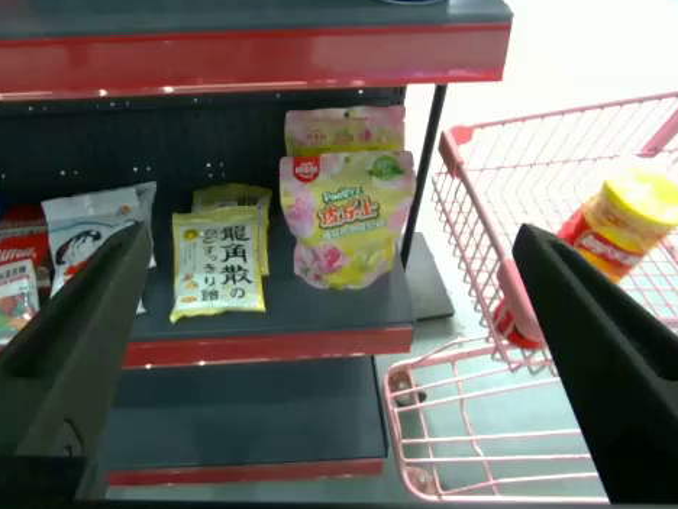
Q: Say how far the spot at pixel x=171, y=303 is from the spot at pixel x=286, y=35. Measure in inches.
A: Around 17.3 in, point to point.
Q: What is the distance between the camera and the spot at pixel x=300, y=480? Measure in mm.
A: Depth: 973 mm.
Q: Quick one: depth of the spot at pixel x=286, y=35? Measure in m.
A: It's about 0.335 m away.
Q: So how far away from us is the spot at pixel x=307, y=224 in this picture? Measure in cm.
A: Approximately 62.3 cm.
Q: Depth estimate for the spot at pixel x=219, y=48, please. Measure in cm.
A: It's 33.1 cm away.
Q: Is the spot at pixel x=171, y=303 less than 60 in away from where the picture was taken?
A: Yes
